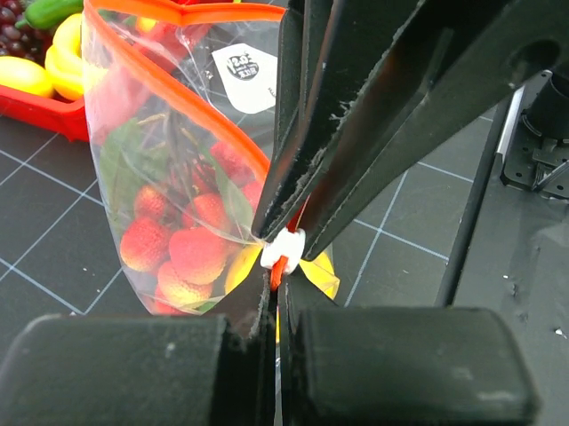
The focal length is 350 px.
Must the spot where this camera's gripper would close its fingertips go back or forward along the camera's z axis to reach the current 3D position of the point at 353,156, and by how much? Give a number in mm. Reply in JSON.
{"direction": "back", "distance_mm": 62}

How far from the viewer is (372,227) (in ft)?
1.186

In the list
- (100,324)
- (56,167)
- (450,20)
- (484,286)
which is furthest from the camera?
(56,167)

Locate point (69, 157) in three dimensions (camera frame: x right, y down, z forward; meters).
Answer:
(-0.274, -0.073, 0.439)

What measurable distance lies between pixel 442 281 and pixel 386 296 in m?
0.056

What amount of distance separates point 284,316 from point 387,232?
0.295 m

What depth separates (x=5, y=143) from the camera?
1.508ft

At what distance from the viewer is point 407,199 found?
378mm

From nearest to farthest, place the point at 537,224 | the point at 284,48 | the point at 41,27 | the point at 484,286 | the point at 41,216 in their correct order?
the point at 284,48
the point at 484,286
the point at 537,224
the point at 41,216
the point at 41,27

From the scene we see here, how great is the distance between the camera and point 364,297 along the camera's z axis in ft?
1.062

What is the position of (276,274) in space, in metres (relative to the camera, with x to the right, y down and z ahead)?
(-0.003, 0.019, 0.112)

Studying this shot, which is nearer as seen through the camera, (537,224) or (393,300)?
(393,300)

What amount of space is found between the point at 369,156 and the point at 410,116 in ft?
0.042

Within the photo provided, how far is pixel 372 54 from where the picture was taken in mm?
69

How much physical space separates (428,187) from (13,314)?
443 mm

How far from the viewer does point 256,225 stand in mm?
107

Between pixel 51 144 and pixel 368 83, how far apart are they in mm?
504

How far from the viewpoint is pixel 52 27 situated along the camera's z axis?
0.484 metres

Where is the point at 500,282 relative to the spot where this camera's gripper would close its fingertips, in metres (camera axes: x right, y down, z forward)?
(0.202, 0.045, 0.171)

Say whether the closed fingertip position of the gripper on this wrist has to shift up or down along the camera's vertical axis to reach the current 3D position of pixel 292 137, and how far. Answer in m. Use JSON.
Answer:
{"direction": "up", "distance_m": 0.039}

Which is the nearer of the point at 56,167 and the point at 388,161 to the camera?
the point at 388,161

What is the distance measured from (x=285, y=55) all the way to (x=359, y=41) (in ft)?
0.176

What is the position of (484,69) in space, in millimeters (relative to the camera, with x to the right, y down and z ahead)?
(39, -29, 68)

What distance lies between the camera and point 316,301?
0.090m

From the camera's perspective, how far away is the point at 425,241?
0.350 metres

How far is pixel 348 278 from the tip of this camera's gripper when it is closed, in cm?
20.0

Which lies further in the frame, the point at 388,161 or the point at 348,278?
the point at 348,278
